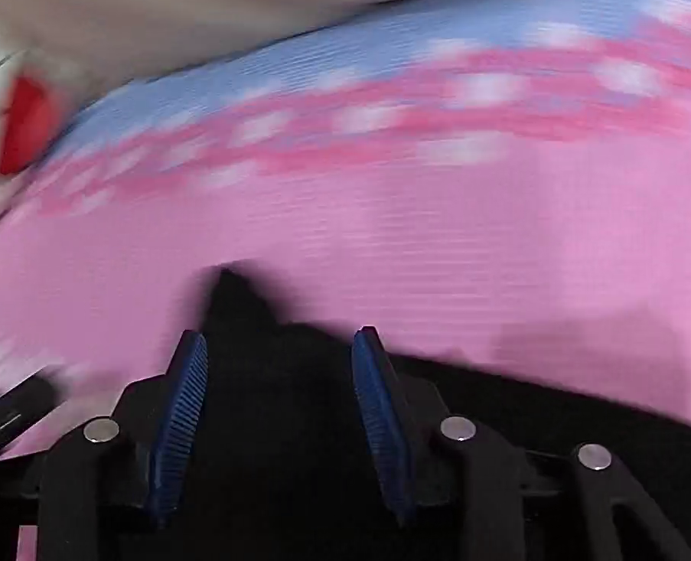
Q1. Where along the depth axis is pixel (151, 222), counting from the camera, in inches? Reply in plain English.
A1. Looking through the camera, pixel (151, 222) is about 15.0 inches away.

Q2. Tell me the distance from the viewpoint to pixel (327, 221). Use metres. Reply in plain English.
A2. Pixel (327, 221) is at a depth of 0.291 metres.

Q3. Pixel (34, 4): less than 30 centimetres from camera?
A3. No.

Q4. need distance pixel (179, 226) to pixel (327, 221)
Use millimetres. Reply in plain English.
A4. A straight line from pixel (179, 226) to pixel (327, 221) would be 138 millimetres long.

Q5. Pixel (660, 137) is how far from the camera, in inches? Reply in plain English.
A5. Measured from the camera, pixel (660, 137) is 8.4 inches away.

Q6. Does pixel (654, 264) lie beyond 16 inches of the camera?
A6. No.

